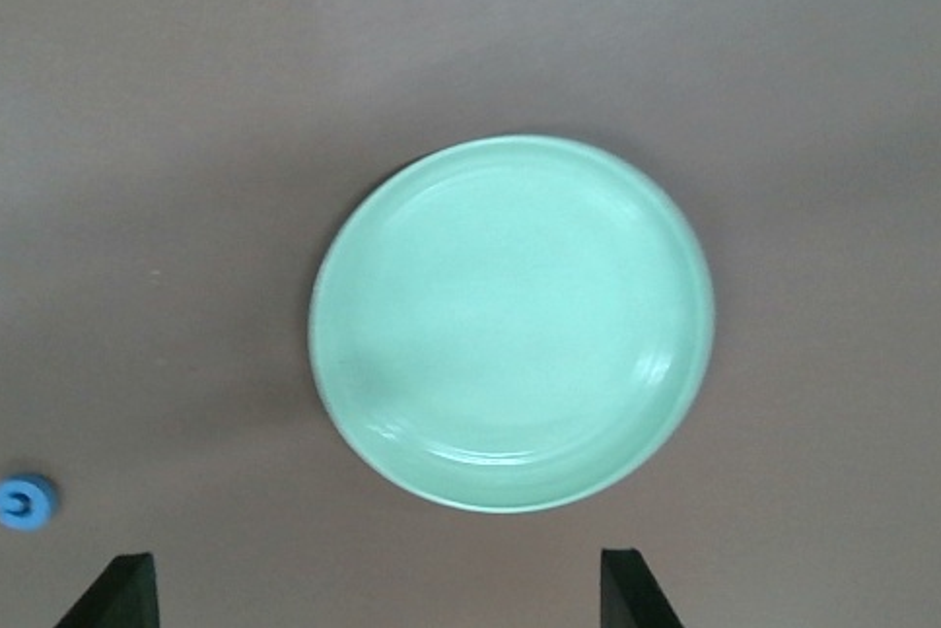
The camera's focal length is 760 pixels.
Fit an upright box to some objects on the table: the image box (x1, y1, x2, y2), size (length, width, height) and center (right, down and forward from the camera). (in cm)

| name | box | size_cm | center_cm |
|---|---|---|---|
| mint green plate | [309, 136, 714, 513] | [19.6, 19.2, 2.2] | [2.1, 0.9, 39.0] |

